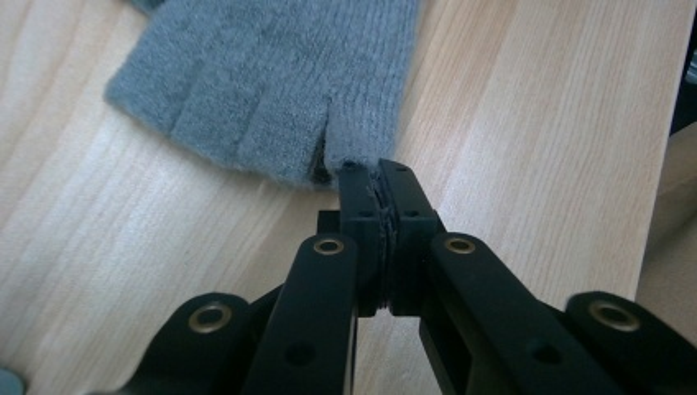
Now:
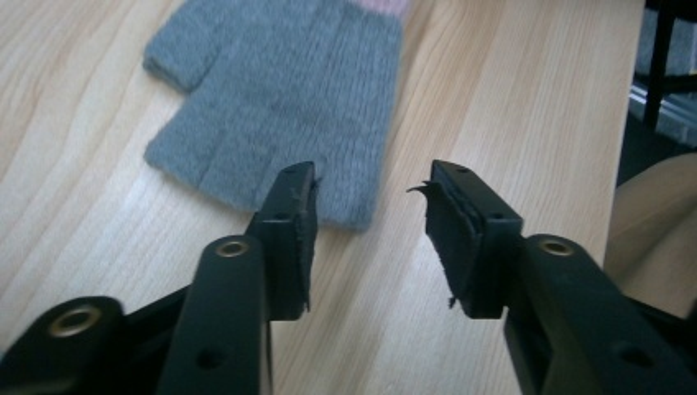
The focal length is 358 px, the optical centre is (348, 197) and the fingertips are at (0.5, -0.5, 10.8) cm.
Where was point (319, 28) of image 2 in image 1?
out of view
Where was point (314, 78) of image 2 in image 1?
[320, 0]
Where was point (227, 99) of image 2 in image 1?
[204, 17]
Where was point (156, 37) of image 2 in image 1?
out of view
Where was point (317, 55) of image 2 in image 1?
out of view
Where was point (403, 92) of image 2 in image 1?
[424, 29]
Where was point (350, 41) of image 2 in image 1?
out of view
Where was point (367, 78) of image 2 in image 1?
[385, 7]
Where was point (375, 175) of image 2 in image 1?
[391, 129]
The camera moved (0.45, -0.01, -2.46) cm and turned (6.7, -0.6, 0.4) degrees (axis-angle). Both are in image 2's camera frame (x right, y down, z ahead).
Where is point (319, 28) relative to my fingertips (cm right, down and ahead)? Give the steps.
Same point in image 1: out of view, so can't triangulate
Estimated depth ≈ 15.2 cm
Right of the camera = (x − centre x) × depth / focal length = (319 − 348) × 15.2 / 358 = -1.2 cm
Down from the camera = (y − centre y) × depth / focal length = (28 − 197) × 15.2 / 358 = -7.2 cm
From the fingertips = (right, down, depth) − fingertips = (-1.2, -7.2, 15.2) − (0.5, -0.5, 10.8) = (-1.7, -6.7, 4.4) cm
If I closed now, would that point be between the fingertips? no
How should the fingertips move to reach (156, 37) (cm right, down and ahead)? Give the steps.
Same point in image 1: out of view, so can't triangulate
Estimated depth ≈ 15.9 cm
Right of the camera = (x − centre x) × depth / focal length = (156 − 348) × 15.9 / 358 = -8.5 cm
Down from the camera = (y − centre y) × depth / focal length = (37 − 197) × 15.9 / 358 = -7.1 cm
From the fingertips = (right, down, depth) − fingertips = (-8.5, -7.1, 15.9) − (0.5, -0.5, 10.8) = (-9.0, -6.6, 5.1) cm
If I closed now, would that point be between the fingertips? no
